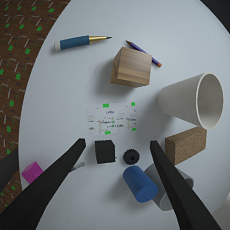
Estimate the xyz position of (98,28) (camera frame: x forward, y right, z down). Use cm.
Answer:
(18.2, -3.6, -16.1)

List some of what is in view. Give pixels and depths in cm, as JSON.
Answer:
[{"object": "marker", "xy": [78, 41], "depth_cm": 16.4}, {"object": "block", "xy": [104, 151], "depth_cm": 18.2}, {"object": "cup", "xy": [186, 100], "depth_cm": 13.9}, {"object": "gear", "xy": [133, 158], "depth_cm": 22.0}, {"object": "pencil", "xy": [139, 49], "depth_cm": 19.7}, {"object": "cylinder", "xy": [140, 184], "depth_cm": 17.1}]

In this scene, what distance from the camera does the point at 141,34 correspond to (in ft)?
0.664

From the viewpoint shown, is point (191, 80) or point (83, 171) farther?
point (83, 171)

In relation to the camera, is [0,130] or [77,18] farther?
[0,130]

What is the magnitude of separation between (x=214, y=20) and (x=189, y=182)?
1.973 ft

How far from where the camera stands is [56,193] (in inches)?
7.86

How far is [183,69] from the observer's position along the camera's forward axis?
0.236 m

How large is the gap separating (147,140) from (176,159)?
0.246 feet

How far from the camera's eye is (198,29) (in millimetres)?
238

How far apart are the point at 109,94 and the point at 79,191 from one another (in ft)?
0.682

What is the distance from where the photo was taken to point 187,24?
226 mm

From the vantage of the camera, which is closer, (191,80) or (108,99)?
(191,80)

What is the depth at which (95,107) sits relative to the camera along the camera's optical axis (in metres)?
0.200

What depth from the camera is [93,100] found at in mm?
199

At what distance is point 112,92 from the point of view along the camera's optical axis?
0.671 feet

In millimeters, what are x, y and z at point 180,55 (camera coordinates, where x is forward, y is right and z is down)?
(230, 153, -141)

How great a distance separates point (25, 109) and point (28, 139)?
0.053 metres
